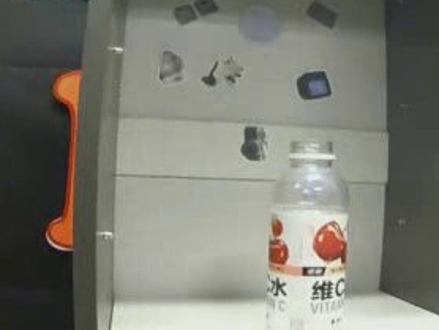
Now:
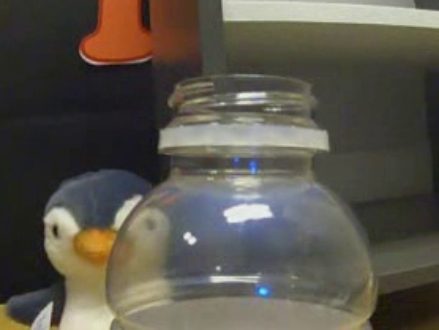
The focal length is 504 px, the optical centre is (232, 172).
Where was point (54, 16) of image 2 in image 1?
[23, 194]
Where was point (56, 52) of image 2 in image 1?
[25, 231]
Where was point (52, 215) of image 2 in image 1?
out of view
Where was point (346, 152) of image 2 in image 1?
out of view
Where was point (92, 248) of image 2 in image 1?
out of view
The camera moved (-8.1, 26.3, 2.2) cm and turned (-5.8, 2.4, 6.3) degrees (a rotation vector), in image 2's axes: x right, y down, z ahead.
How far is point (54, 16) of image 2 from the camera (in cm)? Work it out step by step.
In image 1: (23, 194)
Lens distortion: too large to triangulate
Depth ≈ 68.1 cm
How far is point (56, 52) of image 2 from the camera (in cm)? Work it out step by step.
In image 1: (25, 231)
Lens distortion: too large to triangulate
Depth ≈ 68.6 cm
